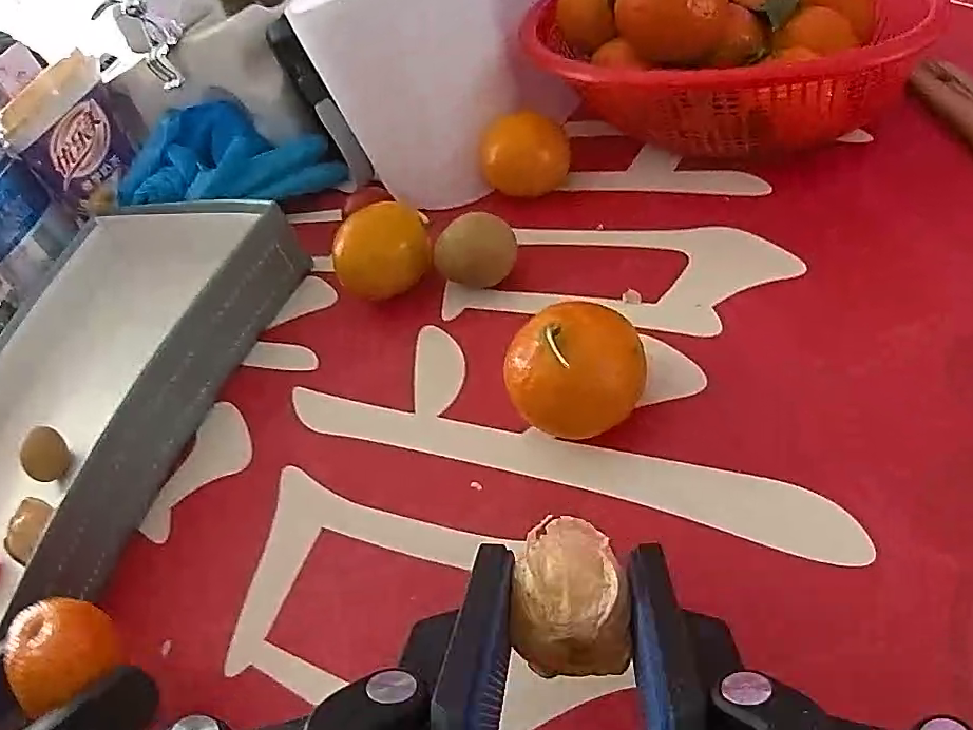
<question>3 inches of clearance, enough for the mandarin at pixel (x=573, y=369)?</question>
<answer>yes</answer>
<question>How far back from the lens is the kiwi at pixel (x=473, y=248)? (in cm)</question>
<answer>20</answer>
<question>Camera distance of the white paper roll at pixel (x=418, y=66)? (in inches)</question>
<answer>8</answer>
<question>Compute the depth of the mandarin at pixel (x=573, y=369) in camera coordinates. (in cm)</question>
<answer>16</answer>
